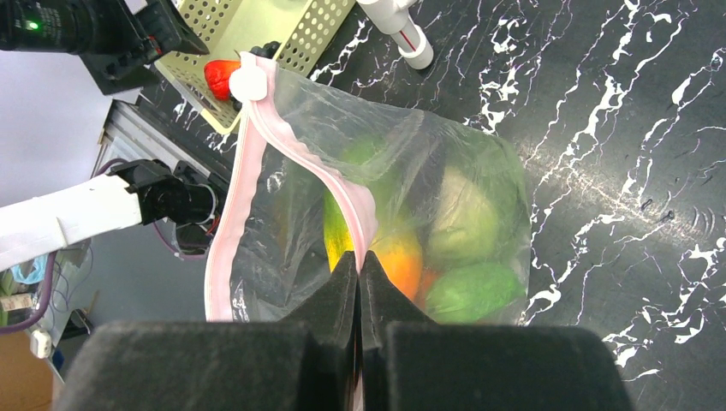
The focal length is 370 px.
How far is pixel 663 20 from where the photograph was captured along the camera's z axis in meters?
0.368

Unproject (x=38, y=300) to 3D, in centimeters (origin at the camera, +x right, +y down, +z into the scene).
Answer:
(-72.9, 20.5, 82.2)

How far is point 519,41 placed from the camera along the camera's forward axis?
42.4cm

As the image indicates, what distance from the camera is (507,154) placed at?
425 millimetres

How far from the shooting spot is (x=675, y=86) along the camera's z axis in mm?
362

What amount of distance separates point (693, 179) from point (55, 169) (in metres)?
0.979

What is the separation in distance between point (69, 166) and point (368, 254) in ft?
2.732

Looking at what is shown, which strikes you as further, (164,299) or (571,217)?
(164,299)

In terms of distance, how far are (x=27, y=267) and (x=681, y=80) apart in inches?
42.21

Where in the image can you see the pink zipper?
[300,157]

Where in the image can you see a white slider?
[249,83]

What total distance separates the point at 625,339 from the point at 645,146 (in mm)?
196

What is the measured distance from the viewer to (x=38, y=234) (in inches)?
15.57

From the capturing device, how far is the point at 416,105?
0.472 m

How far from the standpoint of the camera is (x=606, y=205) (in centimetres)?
38.4

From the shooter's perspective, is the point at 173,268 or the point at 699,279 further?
the point at 173,268

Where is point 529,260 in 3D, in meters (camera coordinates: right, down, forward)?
(0.185, 0.057, 0.412)

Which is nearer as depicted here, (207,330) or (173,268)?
(207,330)

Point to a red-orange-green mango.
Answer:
(398, 261)

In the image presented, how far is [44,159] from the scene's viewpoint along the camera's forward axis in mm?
682
